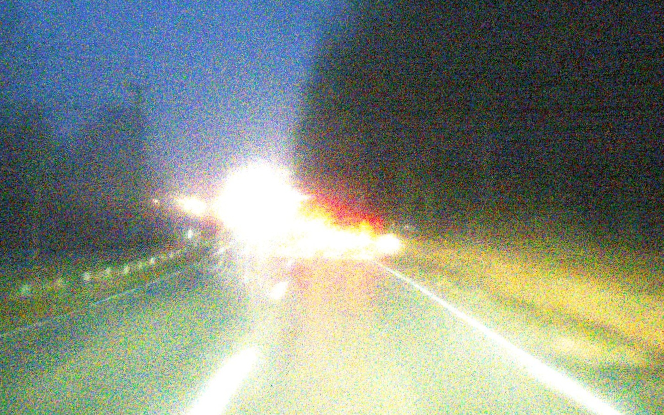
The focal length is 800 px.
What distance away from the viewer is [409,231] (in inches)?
1674

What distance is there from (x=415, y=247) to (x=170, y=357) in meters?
28.2

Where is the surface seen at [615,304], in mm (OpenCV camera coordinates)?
(4545, 1476, 12752)

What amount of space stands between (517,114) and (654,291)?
49.6 feet

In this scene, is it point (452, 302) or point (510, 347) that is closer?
point (510, 347)

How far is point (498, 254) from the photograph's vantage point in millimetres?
24620

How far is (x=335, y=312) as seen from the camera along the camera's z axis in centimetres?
1398

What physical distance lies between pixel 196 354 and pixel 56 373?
174 centimetres

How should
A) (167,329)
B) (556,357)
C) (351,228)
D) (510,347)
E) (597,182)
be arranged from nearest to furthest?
(556,357) < (510,347) < (167,329) < (597,182) < (351,228)

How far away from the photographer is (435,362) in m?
9.25

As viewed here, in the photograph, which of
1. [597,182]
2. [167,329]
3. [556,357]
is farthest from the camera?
[597,182]

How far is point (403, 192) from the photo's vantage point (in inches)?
2232

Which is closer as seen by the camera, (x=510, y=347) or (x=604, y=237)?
(x=510, y=347)

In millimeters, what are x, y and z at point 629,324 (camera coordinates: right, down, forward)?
(4282, 1596, 11409)

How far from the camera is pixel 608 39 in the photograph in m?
17.7

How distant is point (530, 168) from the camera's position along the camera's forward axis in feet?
124

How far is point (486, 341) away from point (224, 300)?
6896 mm

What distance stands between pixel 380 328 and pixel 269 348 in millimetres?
2487

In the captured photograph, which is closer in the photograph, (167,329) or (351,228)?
(167,329)

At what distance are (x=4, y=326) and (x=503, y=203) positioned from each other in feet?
91.3

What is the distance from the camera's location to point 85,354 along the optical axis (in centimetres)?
956

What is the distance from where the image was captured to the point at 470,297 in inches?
643

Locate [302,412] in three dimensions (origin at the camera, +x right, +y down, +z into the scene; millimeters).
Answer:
(-250, 1679, 6879)
